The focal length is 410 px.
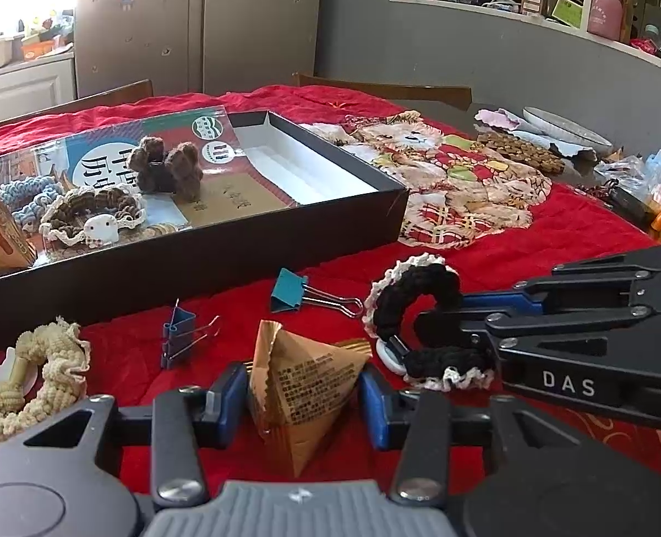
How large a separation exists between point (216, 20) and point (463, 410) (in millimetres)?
1472

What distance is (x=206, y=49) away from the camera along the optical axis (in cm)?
123.3

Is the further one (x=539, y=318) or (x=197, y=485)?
(x=539, y=318)

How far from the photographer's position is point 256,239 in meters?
0.213

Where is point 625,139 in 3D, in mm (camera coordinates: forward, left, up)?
(685, -644, 278)

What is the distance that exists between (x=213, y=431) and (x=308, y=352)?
0.044 meters

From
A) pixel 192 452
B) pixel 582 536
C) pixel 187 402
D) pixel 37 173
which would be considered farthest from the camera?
pixel 37 173

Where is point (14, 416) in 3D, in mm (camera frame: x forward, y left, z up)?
(115, 121, -57)

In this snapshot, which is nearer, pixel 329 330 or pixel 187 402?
pixel 187 402

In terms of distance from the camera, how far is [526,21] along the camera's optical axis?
2.680 feet

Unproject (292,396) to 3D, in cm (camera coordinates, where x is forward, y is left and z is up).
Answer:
(12.7, 1.2, -4.1)

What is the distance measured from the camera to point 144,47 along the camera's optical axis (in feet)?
3.643

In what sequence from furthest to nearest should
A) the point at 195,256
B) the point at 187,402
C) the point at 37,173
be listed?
1. the point at 37,173
2. the point at 195,256
3. the point at 187,402

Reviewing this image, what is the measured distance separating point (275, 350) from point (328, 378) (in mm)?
22

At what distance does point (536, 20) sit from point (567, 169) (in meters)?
0.525

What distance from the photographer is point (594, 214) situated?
1.254 feet

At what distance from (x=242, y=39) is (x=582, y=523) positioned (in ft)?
5.067

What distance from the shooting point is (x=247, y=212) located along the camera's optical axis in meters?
0.283

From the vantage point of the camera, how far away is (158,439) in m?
0.075

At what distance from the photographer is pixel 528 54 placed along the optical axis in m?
0.846

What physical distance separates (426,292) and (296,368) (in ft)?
0.301

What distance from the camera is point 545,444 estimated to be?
7.8cm

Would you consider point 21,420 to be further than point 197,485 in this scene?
Yes
